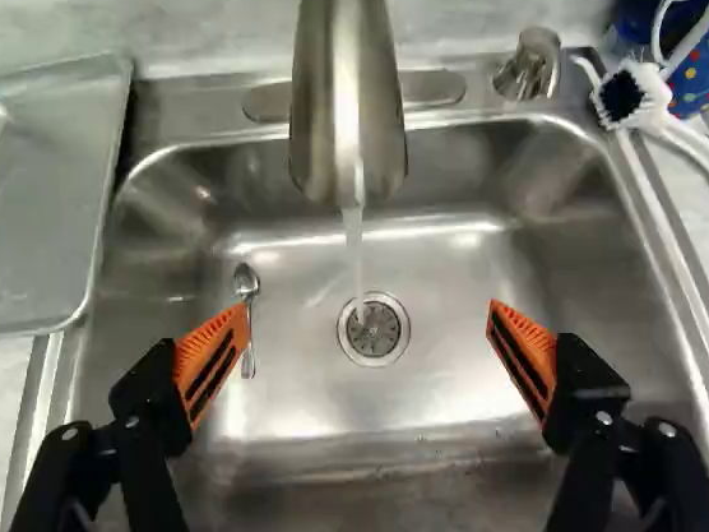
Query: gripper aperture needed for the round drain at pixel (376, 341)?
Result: About 11cm, judging by the image.
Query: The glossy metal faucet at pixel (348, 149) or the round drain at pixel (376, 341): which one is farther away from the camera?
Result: The round drain is the farther one.
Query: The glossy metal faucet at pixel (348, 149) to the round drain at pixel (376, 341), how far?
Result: Straight line: 41cm.
